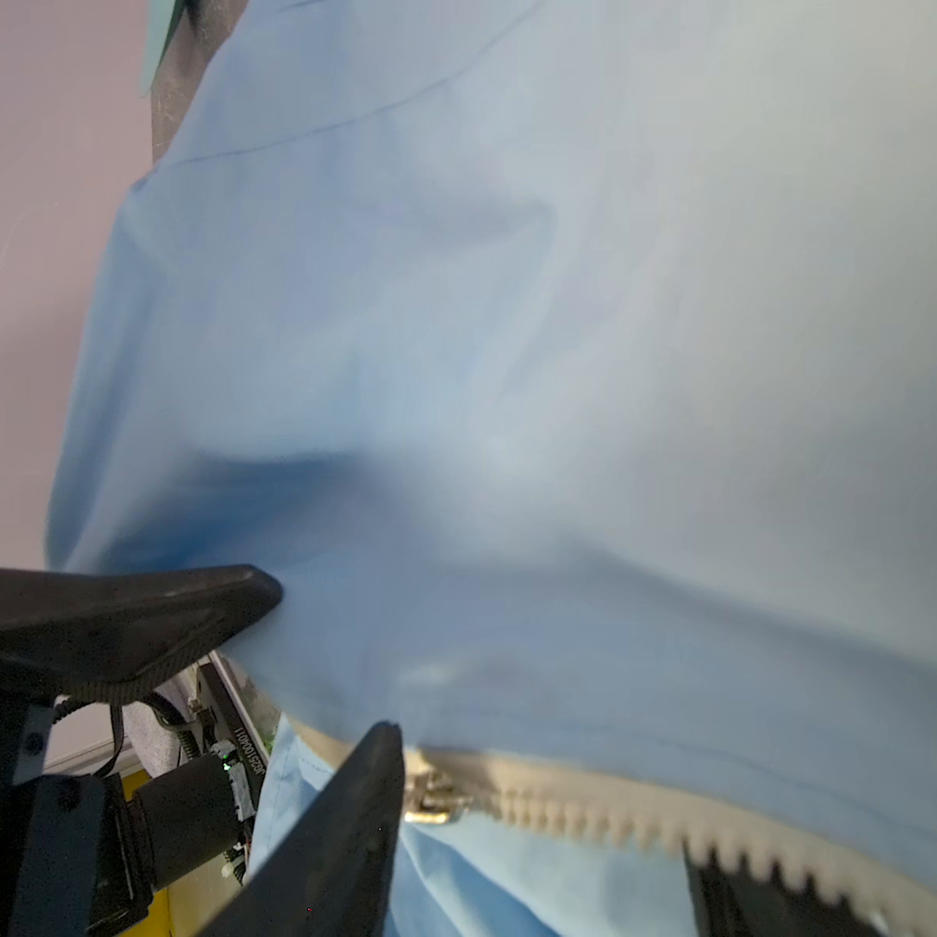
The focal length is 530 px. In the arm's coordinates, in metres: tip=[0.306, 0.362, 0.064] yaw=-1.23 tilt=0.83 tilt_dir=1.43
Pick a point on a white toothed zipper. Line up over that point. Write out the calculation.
White toothed zipper: at (532, 795)
Spot straight below the gripper: (532, 752)
Error right in the picture ≈ 0.003 m
Error up in the picture ≈ -0.004 m
Picture right, in the arm's axes = (cos(yaw), sin(yaw)) = (cos(-1.23), sin(-1.23)) = (0.334, -0.942)
Picture up, in the arm's axes = (-sin(yaw), cos(yaw)) = (0.942, 0.334)
Move = error right × picture right + error up × picture up = 0.003 × (0.334, -0.942) + (-0.004) × (0.942, 0.334) = (-0.003, -0.004) m
Goal = tip + move = (0.306, 0.362) + (-0.003, -0.004) = (0.303, 0.358) m
Length of the move = √((-0.003)² + (-0.004)²) = 0.005 m
Lined up before moving (within 0.02 m)? 0.005 < 0.02, so yes
